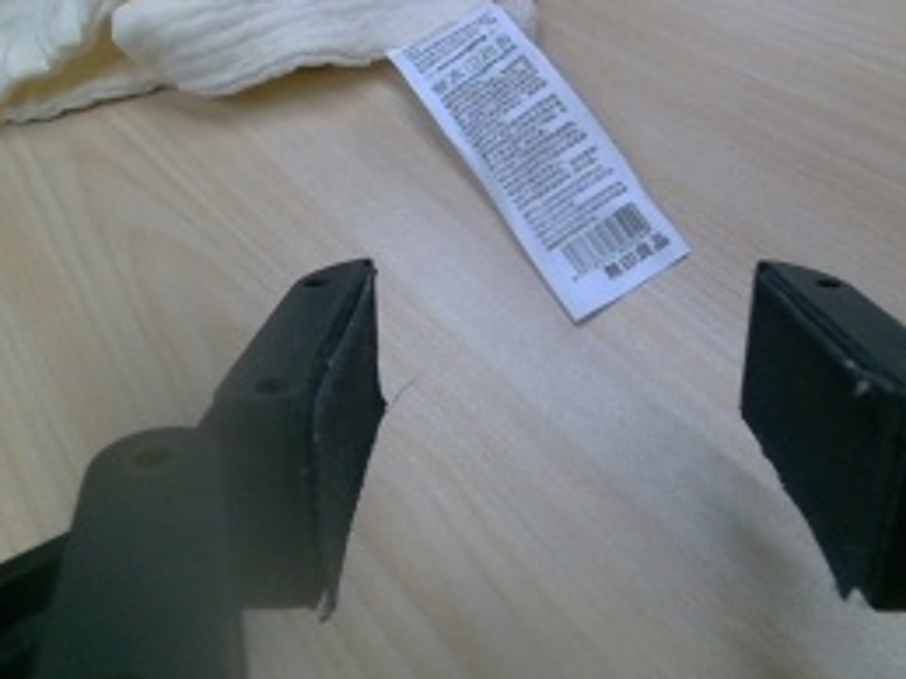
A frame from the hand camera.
What does the label measure across?
Answer: 1.2in
